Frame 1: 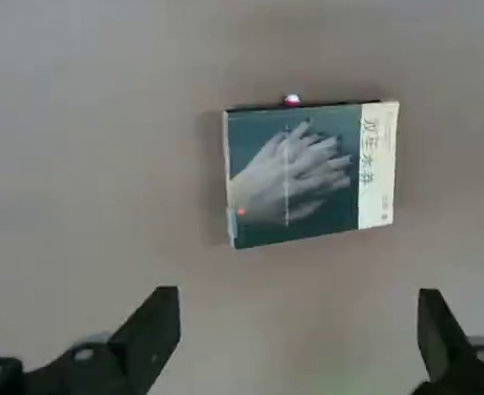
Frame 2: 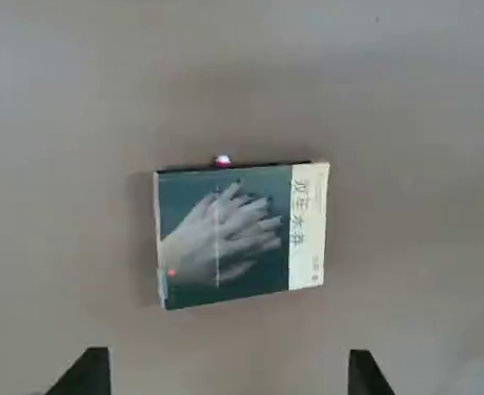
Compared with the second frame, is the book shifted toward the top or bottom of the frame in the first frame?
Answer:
top
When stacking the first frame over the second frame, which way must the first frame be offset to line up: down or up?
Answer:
down
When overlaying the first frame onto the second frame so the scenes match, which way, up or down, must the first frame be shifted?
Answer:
down
